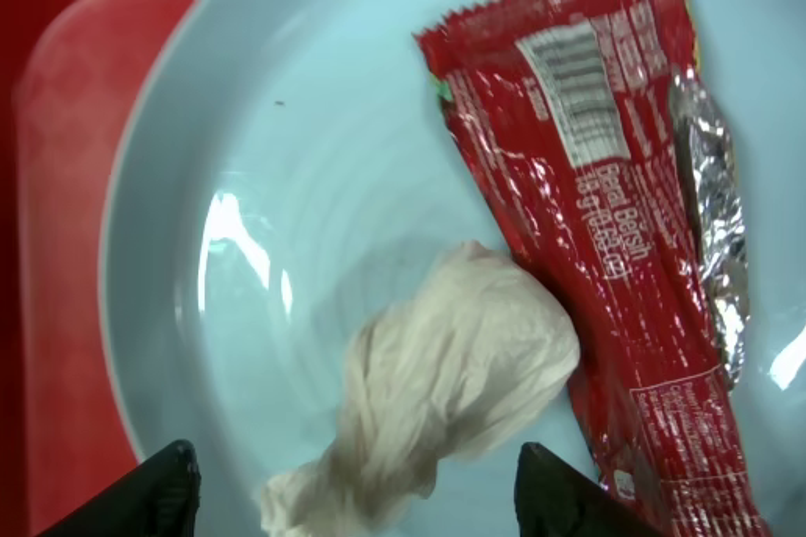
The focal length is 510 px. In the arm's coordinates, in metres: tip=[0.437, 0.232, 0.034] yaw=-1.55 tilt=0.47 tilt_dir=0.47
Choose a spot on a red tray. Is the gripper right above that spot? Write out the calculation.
Red tray: pixel (28, 108)
Spot straight below the gripper: (370, 439)
Offset right in the picture ≈ -0.113 m
Offset up in the picture ≈ 0.087 m
Picture right, in the arm's axes = (cos(yaw), sin(yaw)) = (cos(-1.55), sin(-1.55)) = (0.021, -1.000)
Picture up, in the arm's axes = (-sin(yaw), cos(yaw)) = (1.000, 0.021)
Move = offset right · picture right + offset up · picture up = -0.113 · (0.021, -1.000) + 0.087 · (1.000, 0.021) = (0.085, 0.115) m
Goal = tip + move = (0.437, 0.232) + (0.085, 0.115) = (0.522, 0.347) m
Distance to move = √(0.085² + 0.115²) = 0.143 m
Lined up (within 0.02 m)? 0.143 ≥ 0.02, so no
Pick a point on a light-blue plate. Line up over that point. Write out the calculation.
Light-blue plate: pixel (292, 203)
Spot straight below the gripper: (370, 439)
Offset right in the picture ≈ -0.024 m
Offset up in the picture ≈ 0.055 m
Picture right, in the arm's axes = (cos(yaw), sin(yaw)) = (cos(-1.55), sin(-1.55)) = (0.021, -1.000)
Picture up, in the arm's axes = (-sin(yaw), cos(yaw)) = (1.000, 0.021)
Move = offset right · picture right + offset up · picture up = -0.024 · (0.021, -1.000) + 0.055 · (1.000, 0.021) = (0.054, 0.025) m
Goal = tip + move = (0.437, 0.232) + (0.054, 0.025) = (0.491, 0.257) m
Distance to move = √(0.054² + 0.025²) = 0.060 m
Lined up already (within 0.02 m)? 0.060 ≥ 0.02, so no
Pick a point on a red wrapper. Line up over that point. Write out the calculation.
Red wrapper: pixel (553, 69)
Spot straight below the gripper: (370, 439)
Offset right in the picture ≈ 0.039 m
Offset up in the picture ≈ 0.080 m
Picture right, in the arm's axes = (cos(yaw), sin(yaw)) = (cos(-1.55), sin(-1.55)) = (0.021, -1.000)
Picture up, in the arm's axes = (-sin(yaw), cos(yaw)) = (1.000, 0.021)
Move = offset right · picture right + offset up · picture up = 0.039 · (0.021, -1.000) + 0.080 · (1.000, 0.021) = (0.081, -0.037) m
Goal = tip + move = (0.437, 0.232) + (0.081, -0.037) = (0.518, 0.195) m
Distance to move = √(0.081² + (-0.037)²) = 0.089 m
Lined up already (within 0.02 m)? 0.089 ≥ 0.02, so no
